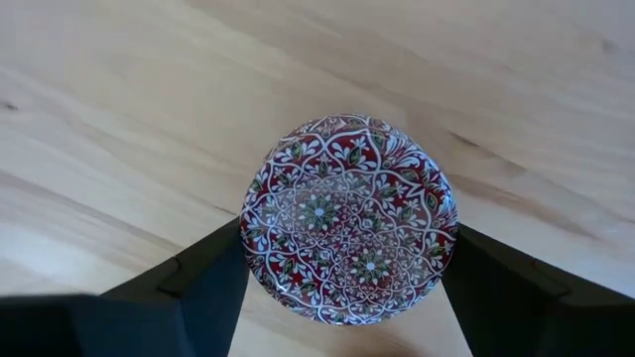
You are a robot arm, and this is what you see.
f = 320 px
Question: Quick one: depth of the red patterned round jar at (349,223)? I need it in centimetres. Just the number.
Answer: 8.9

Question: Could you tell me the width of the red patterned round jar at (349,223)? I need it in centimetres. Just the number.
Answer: 5.8

